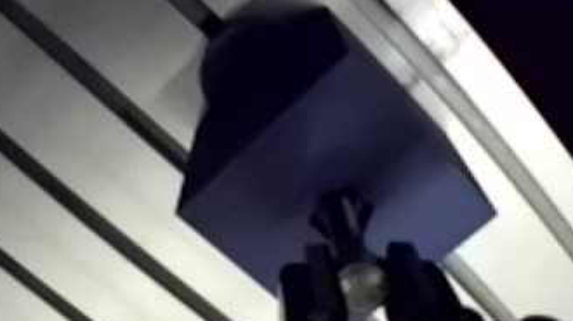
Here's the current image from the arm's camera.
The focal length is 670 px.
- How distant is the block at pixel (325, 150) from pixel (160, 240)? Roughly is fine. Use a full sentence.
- Going straight from pixel (160, 240) to the block at pixel (325, 150) covers 12 cm.
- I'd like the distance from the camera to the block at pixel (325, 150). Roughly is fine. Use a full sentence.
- The estimated depth of the block at pixel (325, 150) from the camera is 20 cm.
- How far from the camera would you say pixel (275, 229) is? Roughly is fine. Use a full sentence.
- The image puts pixel (275, 229) at a depth of 21 cm.
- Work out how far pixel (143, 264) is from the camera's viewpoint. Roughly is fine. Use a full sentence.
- Looking through the camera, pixel (143, 264) is about 30 cm away.
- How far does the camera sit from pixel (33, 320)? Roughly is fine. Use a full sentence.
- Pixel (33, 320) has a depth from the camera of 31 cm.
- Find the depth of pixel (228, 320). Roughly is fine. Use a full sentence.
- Pixel (228, 320) appears at a camera distance of 31 cm.
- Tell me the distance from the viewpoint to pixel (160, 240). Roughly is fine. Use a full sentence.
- The z-distance from the camera to pixel (160, 240) is 29 cm.
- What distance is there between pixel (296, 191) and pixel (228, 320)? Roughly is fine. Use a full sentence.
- Going straight from pixel (296, 191) to pixel (228, 320) covers 13 cm.
